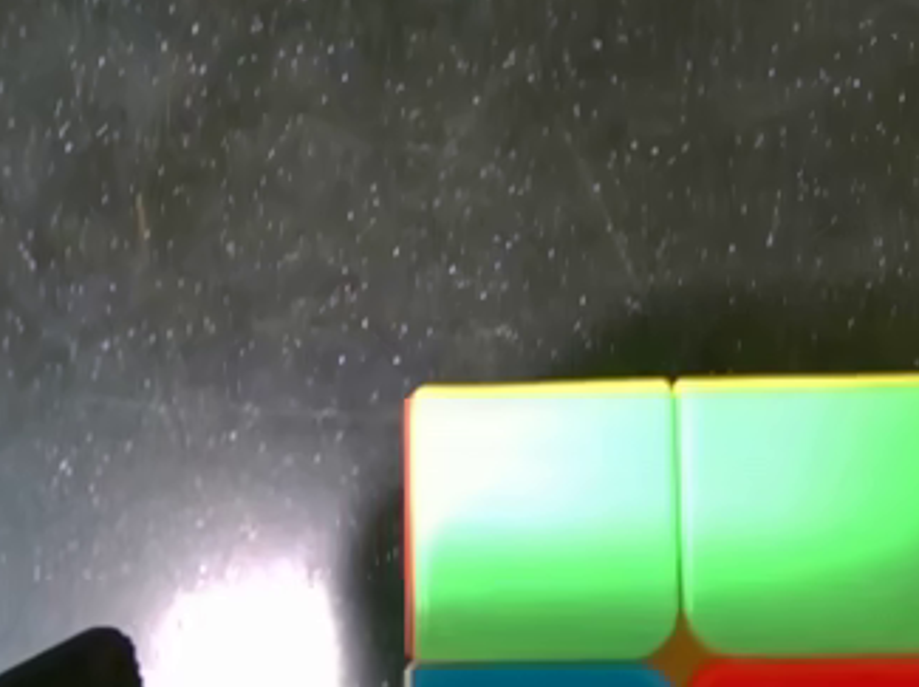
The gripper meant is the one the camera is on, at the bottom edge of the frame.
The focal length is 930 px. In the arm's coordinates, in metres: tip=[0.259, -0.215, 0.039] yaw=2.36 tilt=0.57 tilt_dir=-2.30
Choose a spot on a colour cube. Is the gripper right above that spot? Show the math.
Colour cube: pixel (677, 620)
Spot straight below the gripper: (583, 657)
Offset right in the image ≈ 0.009 m
Offset up in the image ≈ 0.008 m
Image right, in the arm's axes = (cos(yaw), sin(yaw)) = (cos(2.36), sin(2.36)) = (-0.710, 0.704)
Image up, in the arm's axes = (-sin(yaw), cos(yaw)) = (-0.704, -0.710)
Move = offset right × image right + offset up × image up = 0.009 × (-0.710, 0.704) + 0.008 × (-0.704, -0.710) = (-0.012, 0.001) m
Target = tip + move = (0.259, -0.215) + (-0.012, 0.001) = (0.247, -0.214) m
Length of the move = √((-0.012)² + 0.001²) = 0.012 m
Lined up (within 0.02 m)? 0.012 < 0.02, so yes
